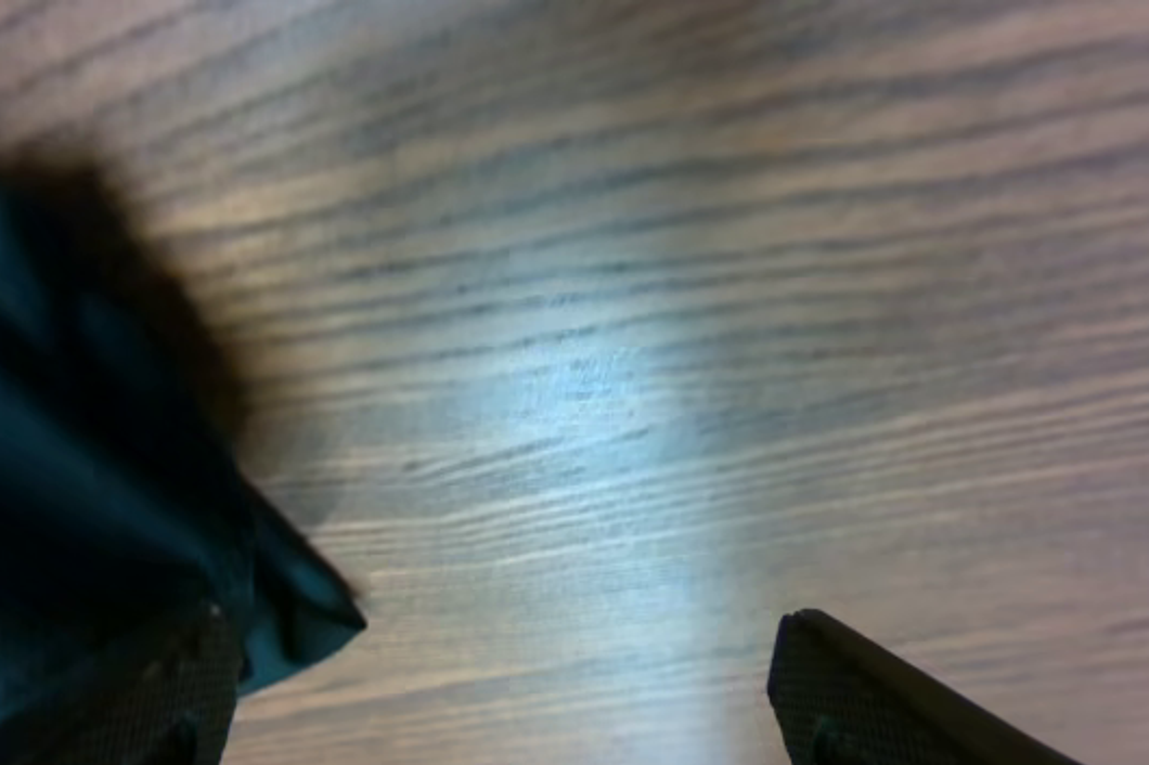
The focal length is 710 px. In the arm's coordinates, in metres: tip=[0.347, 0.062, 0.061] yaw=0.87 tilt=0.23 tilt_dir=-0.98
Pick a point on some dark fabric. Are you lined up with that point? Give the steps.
Dark fabric: pixel (11, 378)
Going straight down, the gripper lands at: (526, 354)
Gap right in the picture: about -0.082 m
Gap up in the picture: about 0.018 m, after correcting for the viewing angle (in raw pixels, the point is below the landing spot)
Picture right, in the arm's axes = (cos(yaw), sin(yaw)) = (cos(0.87), sin(0.87)) = (0.645, 0.764)
Picture up, in the arm's axes = (-sin(yaw), cos(yaw)) = (-0.764, 0.645)
Move = gap right * picture right + gap up * picture up = -0.082 * (0.645, 0.764) + 0.018 * (-0.764, 0.645) = (-0.067, -0.051) m
Target = tip + move = (0.347, 0.062) + (-0.067, -0.051) = (0.280, 0.011) m
Length of the move = sqrt((-0.067)^2 + (-0.051)^2) = 0.084 m
Lined up (within 0.02 m)? 0.084 >= 0.02, so no
